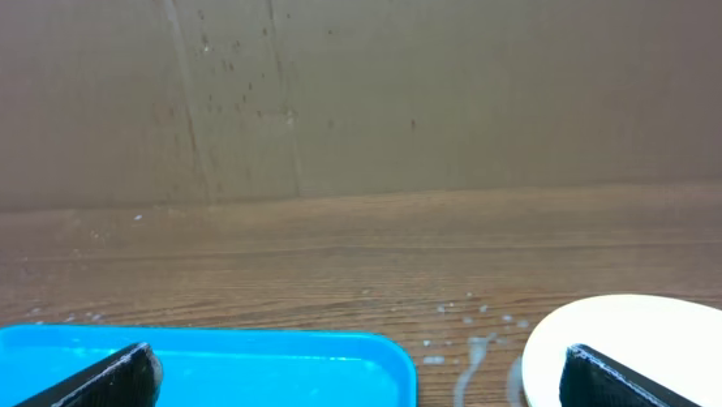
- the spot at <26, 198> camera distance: 71.0 centimetres
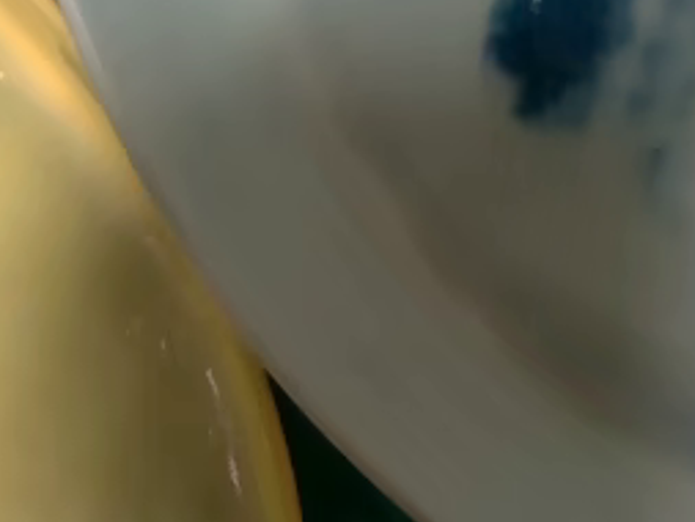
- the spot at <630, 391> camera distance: 9.0 centimetres
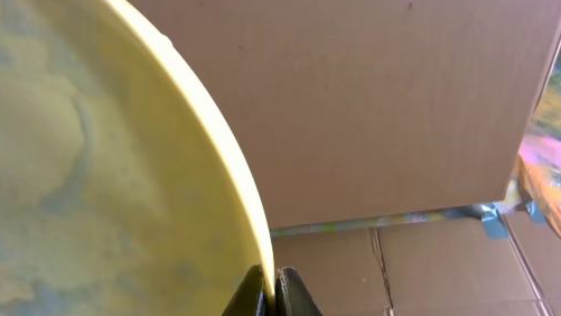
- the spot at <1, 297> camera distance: 15.3 centimetres
